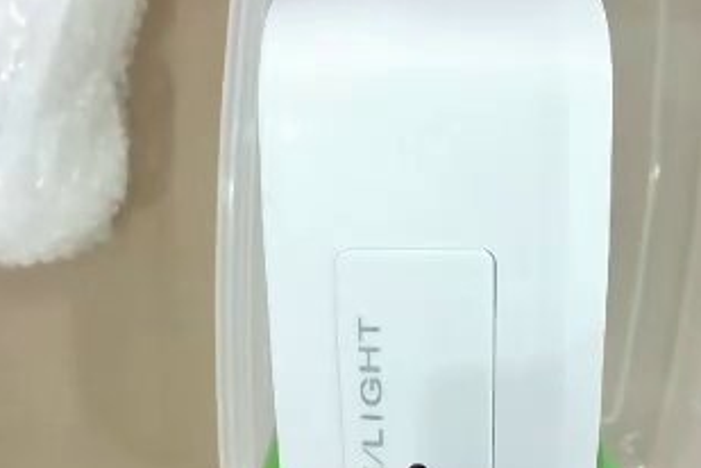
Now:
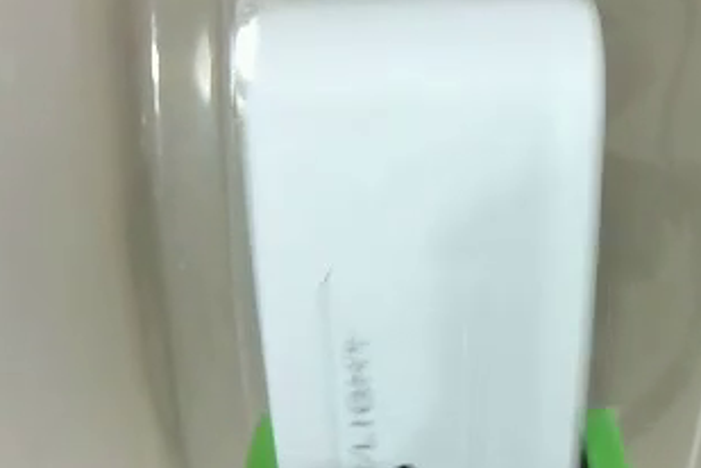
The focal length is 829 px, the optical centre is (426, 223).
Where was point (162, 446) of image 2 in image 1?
hidden
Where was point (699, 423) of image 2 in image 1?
[638, 240]
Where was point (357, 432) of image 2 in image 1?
moved
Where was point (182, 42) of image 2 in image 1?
hidden
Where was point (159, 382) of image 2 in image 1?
hidden
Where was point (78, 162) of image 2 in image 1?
hidden
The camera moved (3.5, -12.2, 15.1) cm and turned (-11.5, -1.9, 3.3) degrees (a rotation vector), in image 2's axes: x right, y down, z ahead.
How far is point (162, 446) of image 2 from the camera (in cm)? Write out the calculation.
Match in image 1: hidden, so can't triangulate
Depth ≈ 21.7 cm
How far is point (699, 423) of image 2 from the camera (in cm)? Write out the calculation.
Match in image 1: (638, 240)
Lens distortion: too large to triangulate
Depth ≈ 20.2 cm
